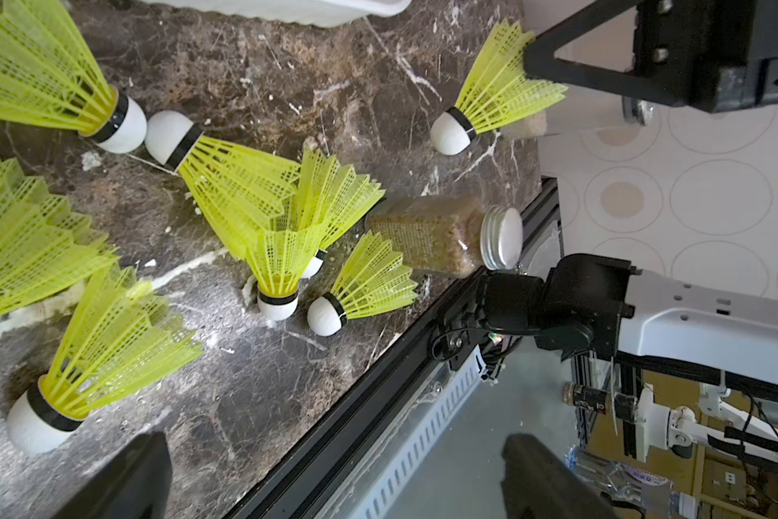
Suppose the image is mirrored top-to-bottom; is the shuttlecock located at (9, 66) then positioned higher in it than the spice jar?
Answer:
no
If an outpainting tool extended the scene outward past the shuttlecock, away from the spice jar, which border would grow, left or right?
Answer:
left
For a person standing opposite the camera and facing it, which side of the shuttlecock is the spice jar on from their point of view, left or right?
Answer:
left
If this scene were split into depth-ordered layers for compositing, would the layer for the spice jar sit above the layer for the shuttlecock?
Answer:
no
